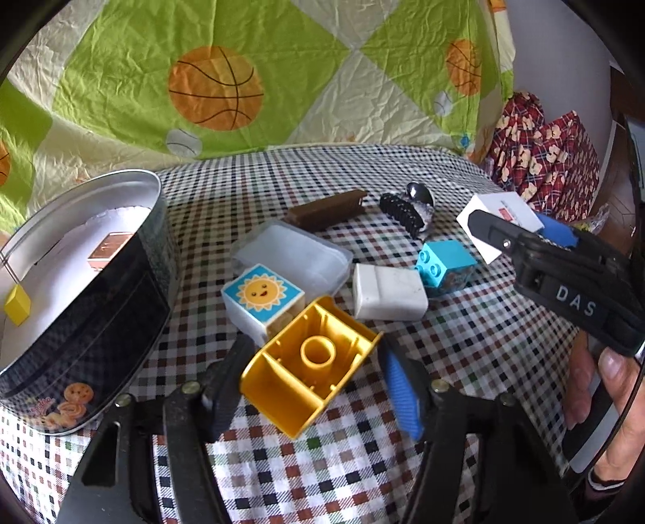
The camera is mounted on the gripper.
distance from camera to the yellow toy brick @ (308, 363) - 0.086m
the black hair clip @ (407, 210) vs the cyan brick @ (444, 268) farther - the black hair clip
the sun-face block @ (262, 298) z distance from camera - 0.130m
additional distance the brown comb @ (327, 210) beyond the white block @ (389, 292) - 0.071m
closest between the surface at (252, 482) and the surface at (498, 154) - the surface at (252, 482)
the surface at (376, 394) distance from viewpoint - 0.122m
which farther the surface at (296, 385) vs the surface at (255, 269) - the surface at (255, 269)
